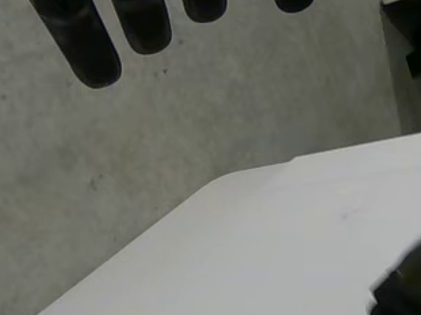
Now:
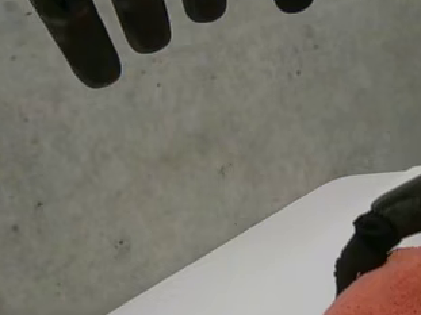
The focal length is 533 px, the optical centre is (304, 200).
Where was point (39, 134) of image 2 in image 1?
out of view
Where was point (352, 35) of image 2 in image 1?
[218, 27]
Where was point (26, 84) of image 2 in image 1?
out of view
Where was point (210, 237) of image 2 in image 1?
[88, 258]
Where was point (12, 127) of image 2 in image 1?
out of view
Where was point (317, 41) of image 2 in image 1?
[181, 35]
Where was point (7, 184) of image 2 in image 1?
out of view
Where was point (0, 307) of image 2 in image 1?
out of view
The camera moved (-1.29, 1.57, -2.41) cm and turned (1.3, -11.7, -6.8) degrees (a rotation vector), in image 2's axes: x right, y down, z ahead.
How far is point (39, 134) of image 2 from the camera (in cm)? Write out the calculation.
Match in image 1: out of view, so can't triangulate
Depth ≈ 65.7 cm
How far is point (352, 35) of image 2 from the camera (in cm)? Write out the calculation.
Match in image 1: (218, 27)
Lens distortion: small
Without the rotation = (218, 27) rotated by (-1.3, 11.7, 6.8) degrees = (348, 39)
Shift in x = 348 − 352 = -4 px, too small to triangulate
Depth ≈ 108.3 cm
